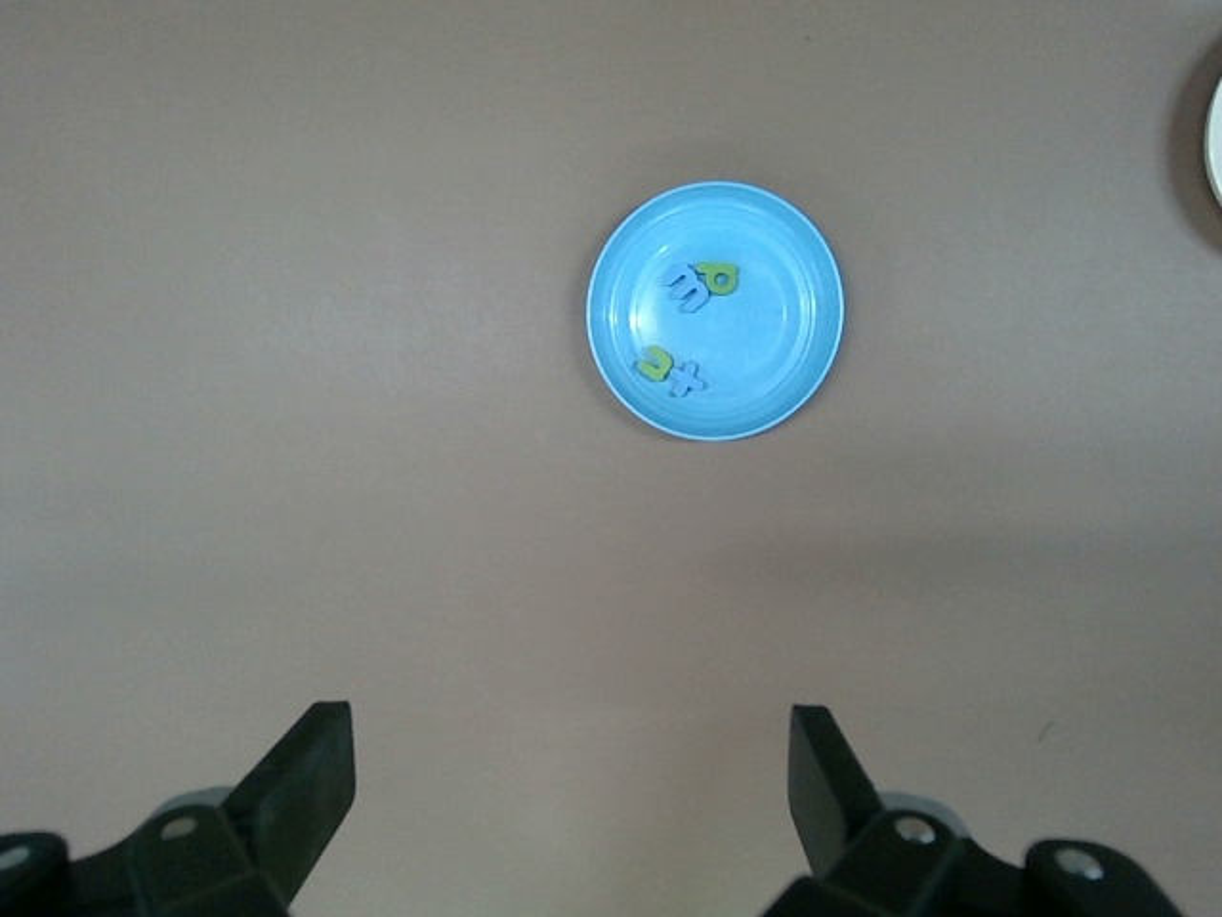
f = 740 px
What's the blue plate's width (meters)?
Approx. 0.198m.
